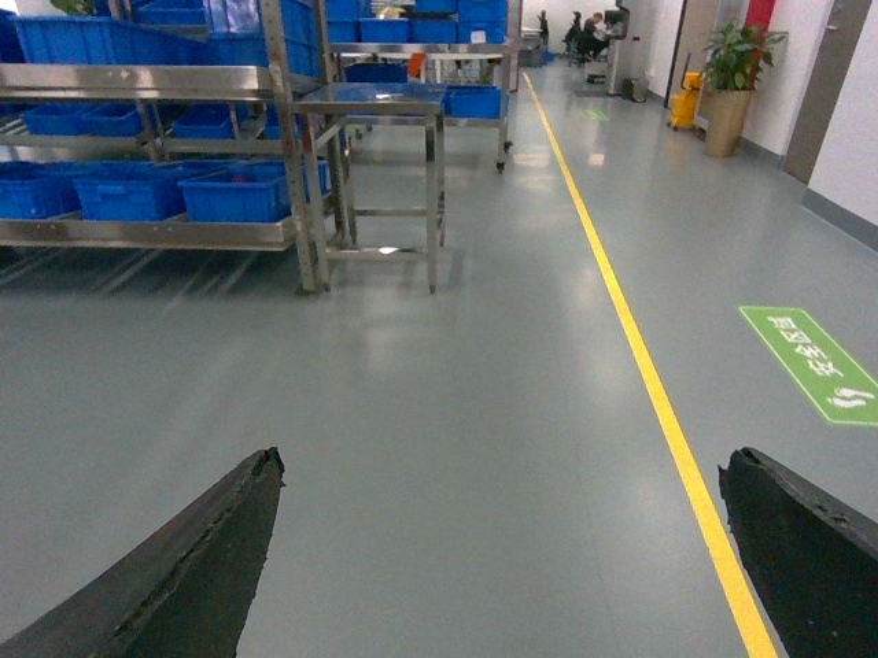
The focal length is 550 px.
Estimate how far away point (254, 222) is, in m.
2.11
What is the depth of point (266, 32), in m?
1.85
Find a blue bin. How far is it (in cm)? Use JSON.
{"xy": [248, 192], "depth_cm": 206.5}
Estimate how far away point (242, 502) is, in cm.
8.2
